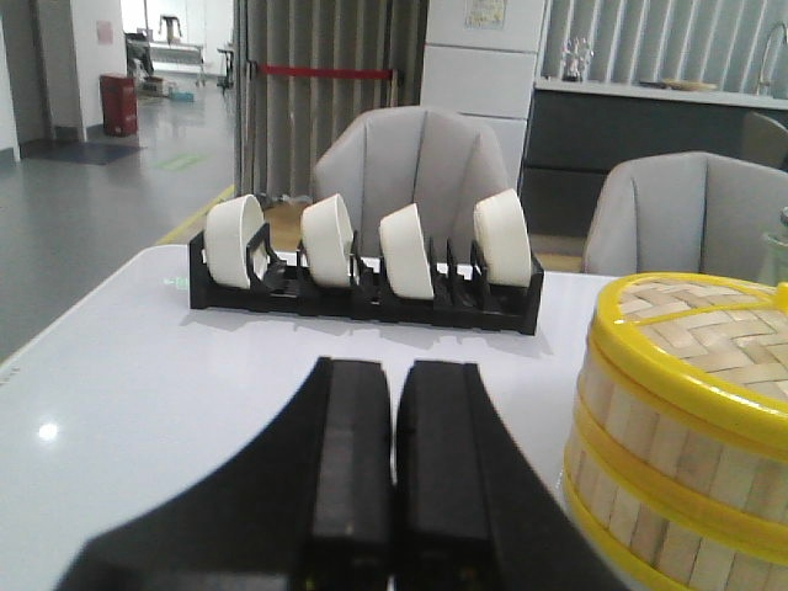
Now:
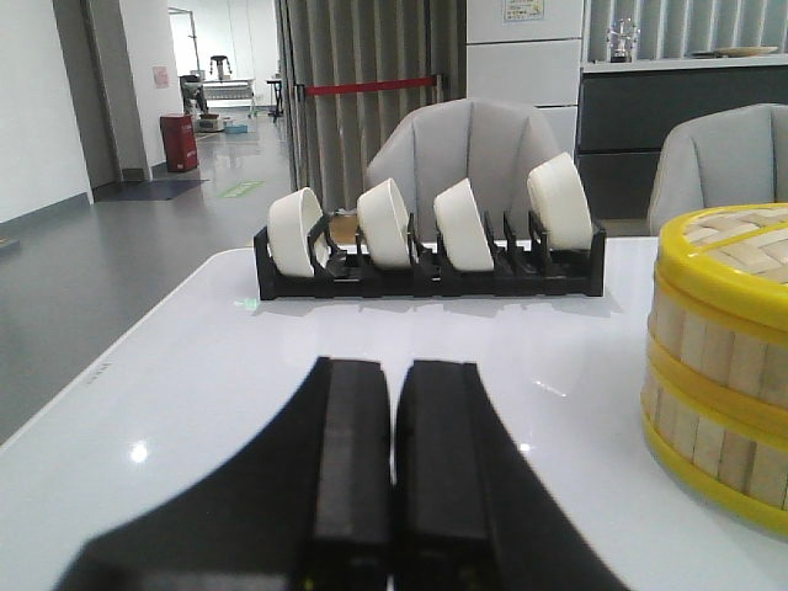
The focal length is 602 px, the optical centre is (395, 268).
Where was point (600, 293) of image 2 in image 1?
[532, 332]
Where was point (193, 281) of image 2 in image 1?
[120, 278]
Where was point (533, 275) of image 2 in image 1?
[471, 308]
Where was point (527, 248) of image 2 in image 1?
[467, 276]
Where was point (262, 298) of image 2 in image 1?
[192, 306]
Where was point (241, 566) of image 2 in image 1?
on the gripper
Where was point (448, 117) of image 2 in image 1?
[401, 124]
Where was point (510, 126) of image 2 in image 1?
[461, 140]
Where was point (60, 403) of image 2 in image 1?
out of view
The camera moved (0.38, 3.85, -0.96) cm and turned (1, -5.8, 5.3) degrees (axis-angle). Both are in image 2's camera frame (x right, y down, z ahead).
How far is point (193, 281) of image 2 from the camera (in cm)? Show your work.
Match in image 1: (120, 278)
Lens distortion: small
Corrected for the turn = (120, 278) rotated by (-1, 5.8, -5.3) degrees = (193, 310)
Disparity in y = 310 − 281 = 29 px
Pixels from centre = 310 − 268 = 42 px
Depth = (focal length × move down − pixels from centre × move ahead) ÷ disparity = (602 × 3.85 − 42 × (-0.96)) ÷ 29 = (2317.7 − (-40.32)) ÷ 29 = 2358.02 ÷ 29 = 81.3 cm
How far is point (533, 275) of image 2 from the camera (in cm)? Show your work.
Match in image 1: (471, 308)
Lens distortion: small
Corrected for the turn = (471, 308) rotated by (-1, 5.8, -5.3) degrees = (538, 309)
Disparity in y = 309 − 275 = 34 px
Pixels from centre = 309 − 268 = 41 px
Depth = (focal length × move down − pixels from centre × move ahead) ÷ disparity = (602 × 3.85 − 41 × (-0.96)) ÷ 34 = (2317.7 − (-39.36)) ÷ 34 = 2357.06 ÷ 34 = 69.3 cm
